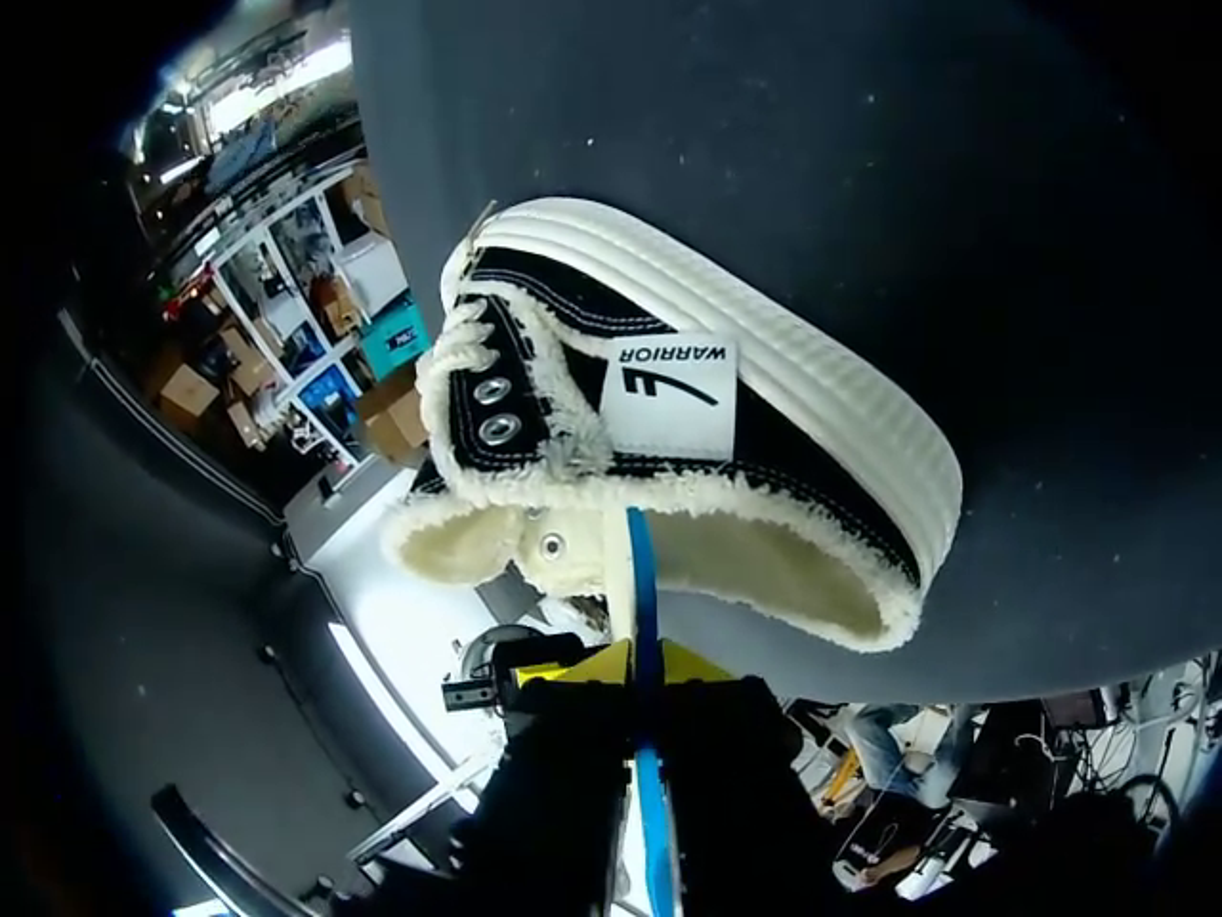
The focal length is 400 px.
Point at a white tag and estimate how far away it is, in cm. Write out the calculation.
Pixel: (673, 383)
Edge pixels: (605, 390), (736, 398)
Apparent span = sqrt((736 - 605)**2 + (398 - 390)**2) = 131 px
True span ~ 3.4 cm
Distance = focal length * true span / apparent span = 400 * 3.4 / 131 = 10.4 cm
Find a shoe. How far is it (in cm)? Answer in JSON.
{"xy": [608, 373], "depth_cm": 10.7}
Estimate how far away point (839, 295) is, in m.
0.093
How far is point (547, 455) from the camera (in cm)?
9.4
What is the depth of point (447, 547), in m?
0.132
